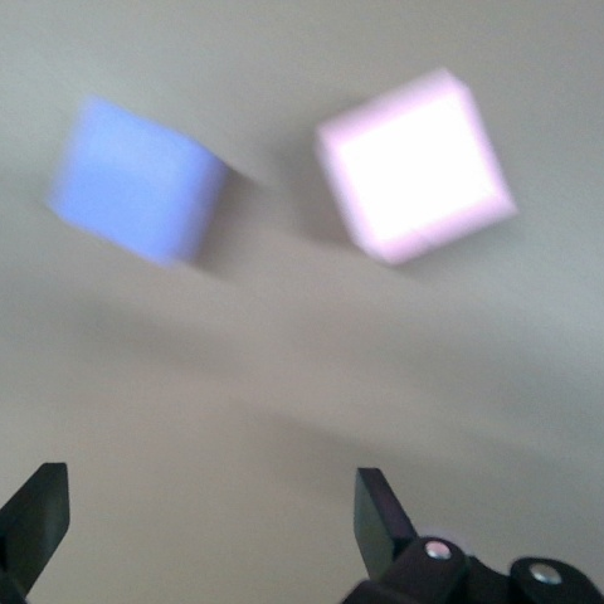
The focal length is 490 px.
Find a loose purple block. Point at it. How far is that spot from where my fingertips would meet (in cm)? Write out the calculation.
Where the fingertips would meet: at (212, 491), depth ~ 16.4 cm
Loose purple block: at (137, 184), depth ~ 23.2 cm
Ahead = object depth - fingertip depth = 23.2 - 16.4 = 6.8 cm
Right of the fingertips ~ -4.0 cm
Down from the fingertips ~ -12.1 cm
Total distance = sqrt(ahead**2 + right**2 + down**2) = sqrt(6.8**2 + (-4.0)**2 + (-12.1)**2) = 14.4 cm
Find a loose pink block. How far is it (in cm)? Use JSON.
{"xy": [412, 165], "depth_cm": 21.0}
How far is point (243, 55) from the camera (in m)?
0.28
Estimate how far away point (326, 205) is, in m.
0.28
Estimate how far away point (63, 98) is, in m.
0.29
